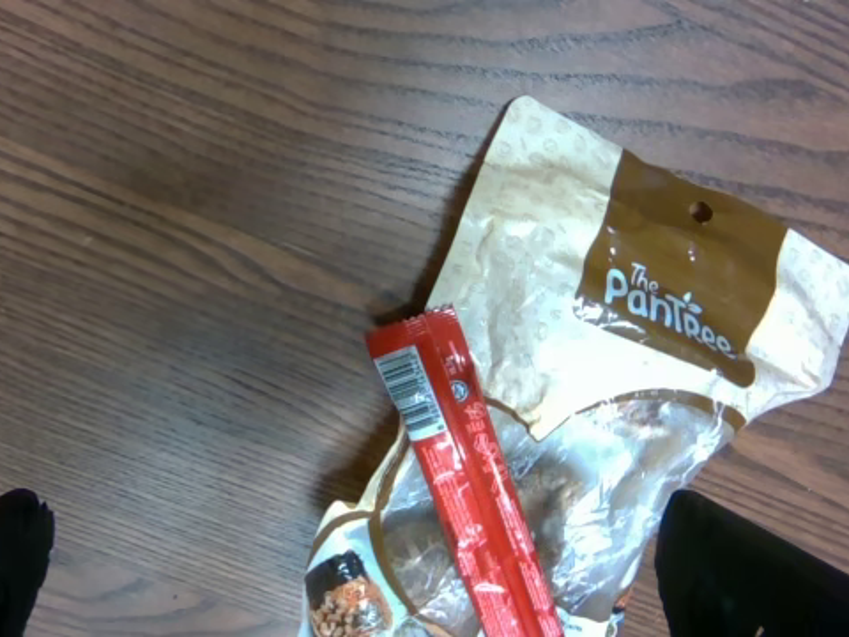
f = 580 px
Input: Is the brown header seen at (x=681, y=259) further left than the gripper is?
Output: No
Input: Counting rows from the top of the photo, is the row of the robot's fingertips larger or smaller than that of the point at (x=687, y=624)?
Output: The row number is smaller for the robot's fingertips.
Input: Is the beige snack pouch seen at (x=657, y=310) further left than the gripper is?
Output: No
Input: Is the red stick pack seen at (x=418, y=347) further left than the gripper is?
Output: No
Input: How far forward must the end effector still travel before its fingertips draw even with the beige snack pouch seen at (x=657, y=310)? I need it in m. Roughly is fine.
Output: About 0.10 metres.
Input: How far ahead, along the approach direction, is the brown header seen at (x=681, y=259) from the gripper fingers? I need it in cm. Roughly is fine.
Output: Around 11 centimetres forward.
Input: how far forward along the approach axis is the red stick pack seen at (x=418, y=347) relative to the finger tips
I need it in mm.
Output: 106 millimetres.
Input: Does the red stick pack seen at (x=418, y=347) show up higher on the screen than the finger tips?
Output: Yes.
